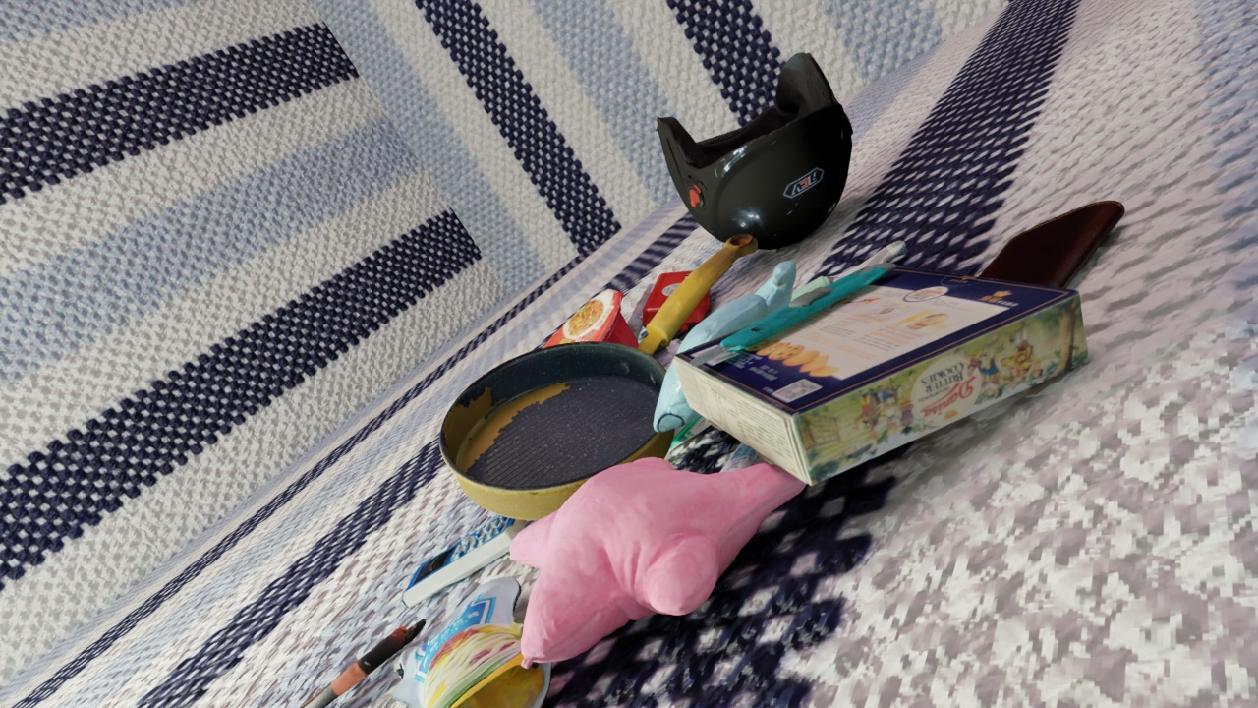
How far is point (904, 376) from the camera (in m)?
0.526
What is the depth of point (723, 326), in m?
0.667
